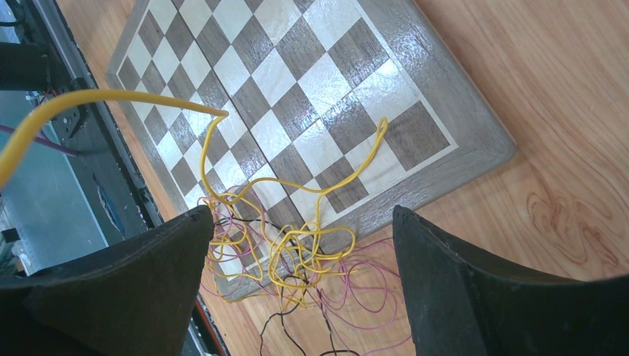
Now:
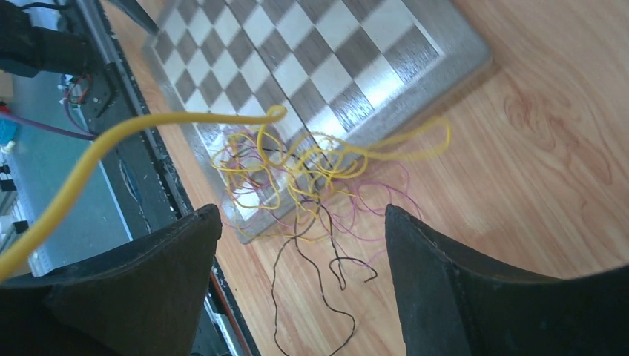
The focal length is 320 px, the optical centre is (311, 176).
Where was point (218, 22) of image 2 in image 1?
[185, 59]
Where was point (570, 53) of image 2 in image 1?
[619, 153]
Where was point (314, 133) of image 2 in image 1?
[299, 207]
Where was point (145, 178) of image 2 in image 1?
[125, 208]
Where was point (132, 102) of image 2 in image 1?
[106, 125]
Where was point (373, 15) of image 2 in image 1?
[368, 81]
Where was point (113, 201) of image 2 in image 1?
[96, 226]
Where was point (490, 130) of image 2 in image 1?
[507, 228]
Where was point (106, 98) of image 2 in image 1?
[76, 118]
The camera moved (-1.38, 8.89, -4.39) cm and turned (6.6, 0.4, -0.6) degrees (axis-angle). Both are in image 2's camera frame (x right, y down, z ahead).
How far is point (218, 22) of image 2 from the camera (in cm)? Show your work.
Same point in image 1: (185, 59)
Lens distortion: small
With the camera's turn undone = (185, 59) rotated by (-6.6, -0.4, 0.6) degrees = (188, 98)
Parallax in y = 98 - 22 = 76 px
Pixels from centre = 98 - 176 = -78 px
Depth = (focal length · move down - pixels from centre · move ahead) / parallax = (320 · 8.89 - (-78) · (-4.39)) / 76 = (2844.8 - 342.42) / 76 = 2502.38 / 76 = 32.9 cm
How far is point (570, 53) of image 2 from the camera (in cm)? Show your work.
Same point in image 1: (619, 153)
Lens distortion: small
With the camera's turn undone = (619, 153) rotated by (-6.6, -0.4, 0.6) degrees = (614, 193)
Parallax in y = 193 - 53 = 140 px
Pixels from centre = 193 - 176 = 17 px
Depth = (focal length · move down - pixels from centre · move ahead) / parallax = (320 · 8.89 - 17 · (-4.39)) / 140 = (2844.8 - (-74.63)) / 140 = 2919.43 / 140 = 20.9 cm
